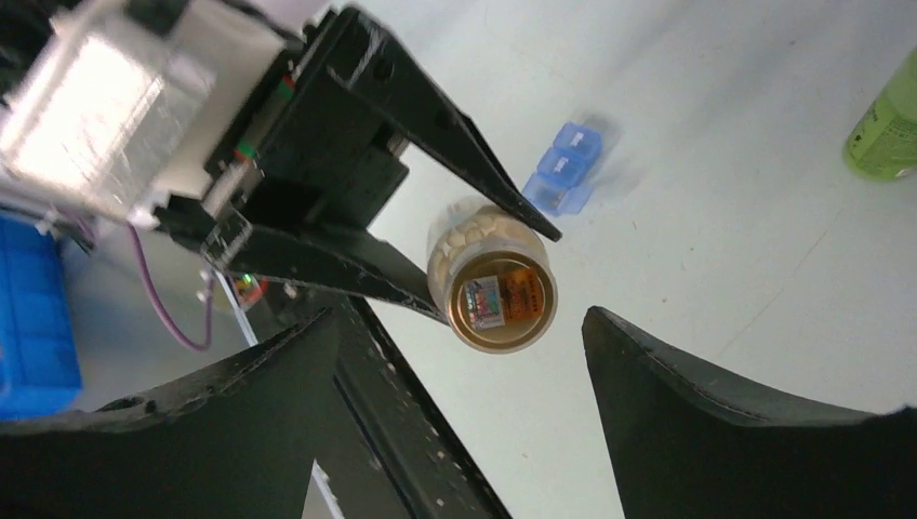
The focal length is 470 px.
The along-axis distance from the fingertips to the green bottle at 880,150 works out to 18.2 centimeters.
